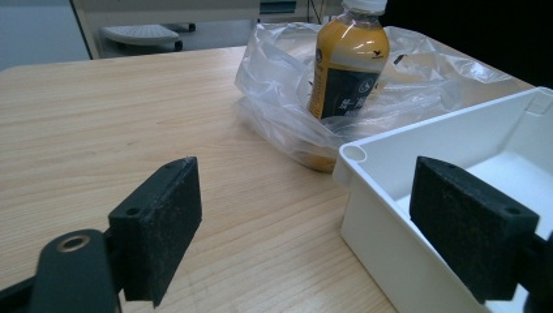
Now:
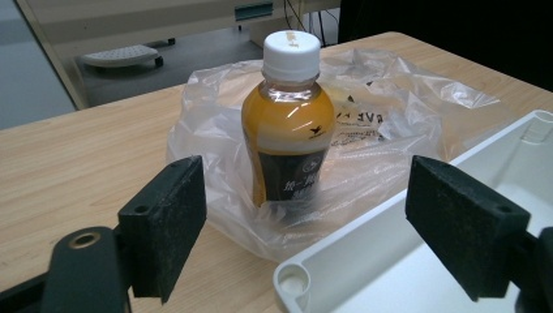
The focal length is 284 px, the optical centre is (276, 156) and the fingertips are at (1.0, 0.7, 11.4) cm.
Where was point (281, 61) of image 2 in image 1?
out of view
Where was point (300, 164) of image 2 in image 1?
[358, 83]
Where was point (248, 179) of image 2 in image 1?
[305, 103]
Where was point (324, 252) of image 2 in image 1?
[376, 143]
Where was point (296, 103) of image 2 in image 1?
[366, 30]
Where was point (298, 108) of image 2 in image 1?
[367, 33]
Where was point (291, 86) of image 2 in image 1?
[365, 15]
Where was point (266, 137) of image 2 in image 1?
[339, 53]
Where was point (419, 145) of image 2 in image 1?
[448, 85]
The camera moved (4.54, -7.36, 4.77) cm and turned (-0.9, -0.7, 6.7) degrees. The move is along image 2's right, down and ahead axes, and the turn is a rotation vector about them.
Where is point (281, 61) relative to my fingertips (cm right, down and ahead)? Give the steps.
In image 1: out of view, so can't triangulate
Estimated depth ≈ 14.2 cm
Right of the camera = (x − centre x) × depth ÷ focal length = (281 − 276) × 14.2 ÷ 284 = 0.2 cm
Down from the camera = (y − centre y) × depth ÷ focal length = (61 − 156) × 14.2 ÷ 284 = -4.8 cm
Offset = (right, down, depth) − fingertips = (0.2, -4.8, 14.2) − (1.0, 0.7, 11.4) = (-0.8, -5.5, 2.8) cm
Between the fingers? no
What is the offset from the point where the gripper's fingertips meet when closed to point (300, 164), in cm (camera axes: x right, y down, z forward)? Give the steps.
In image 1: (358, 83)
Lens distortion: small
Without the rotation = (358, 83) rotated by (0.9, 0.7, -6.7) degrees = (353, 69)
Parallax in y = 69 − 164 = -95 px
Pixels from centre = 69 − 156 = -87 px
Depth = (focal length × move down − pixels from centre × move ahead) ÷ parallax = (284 × (-7.36) − (-87) × 4.77) ÷ (-95) = (-2090.24 − (-414.99)) ÷ (-95) = -1675.25 ÷ (-95) = 17.6 cm
Right of the camera = (x − centre x) × depth ÷ focal length = (300 − 276) × 17.6 ÷ 284 = 1.5 cm
Down from the camera = (y − centre y) × depth ÷ focal length = (164 − 156) × 17.6 ÷ 284 = 0.5 cm
Offset = (right, down, depth) − fingertips = (1.5, 0.5, 17.6) − (1.0, 0.7, 11.4) = (0.5, -0.2, 6.2) cm
Between the fingers? no
